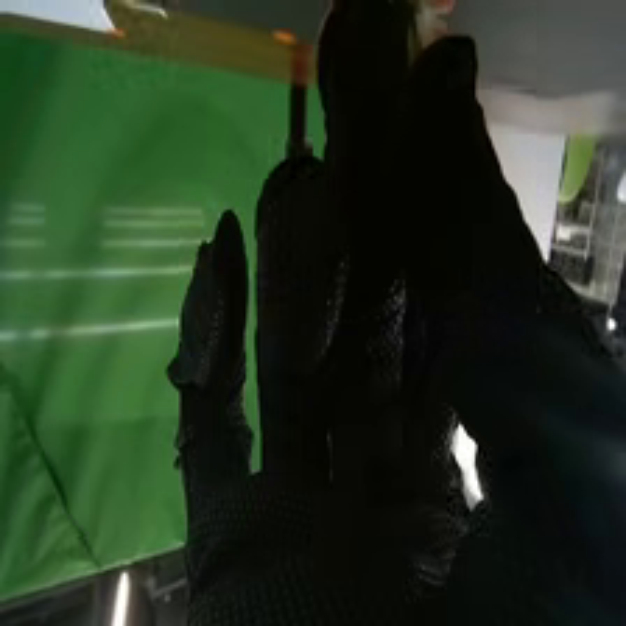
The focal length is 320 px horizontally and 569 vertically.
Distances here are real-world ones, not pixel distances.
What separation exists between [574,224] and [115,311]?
15.213 feet

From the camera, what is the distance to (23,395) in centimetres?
100.6

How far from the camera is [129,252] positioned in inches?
41.80

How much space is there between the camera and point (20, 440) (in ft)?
3.36

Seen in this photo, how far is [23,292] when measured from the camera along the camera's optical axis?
960mm

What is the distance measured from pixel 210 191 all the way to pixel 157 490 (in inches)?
27.17

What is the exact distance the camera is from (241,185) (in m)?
1.18

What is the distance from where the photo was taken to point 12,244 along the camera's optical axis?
929 mm

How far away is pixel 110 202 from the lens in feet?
3.33

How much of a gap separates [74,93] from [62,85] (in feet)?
0.09

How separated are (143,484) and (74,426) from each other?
0.866ft

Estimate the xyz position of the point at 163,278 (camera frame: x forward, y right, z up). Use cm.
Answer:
(111.8, -54.2, 6.5)

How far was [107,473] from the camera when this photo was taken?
1147 millimetres

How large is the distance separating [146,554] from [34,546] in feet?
1.16

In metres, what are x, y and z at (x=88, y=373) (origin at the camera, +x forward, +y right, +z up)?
(1.069, -0.779, -0.120)

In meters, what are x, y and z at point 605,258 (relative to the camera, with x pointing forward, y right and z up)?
(3.451, 3.186, 0.324)

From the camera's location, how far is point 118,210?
1029mm

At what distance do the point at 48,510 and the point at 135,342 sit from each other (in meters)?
0.44
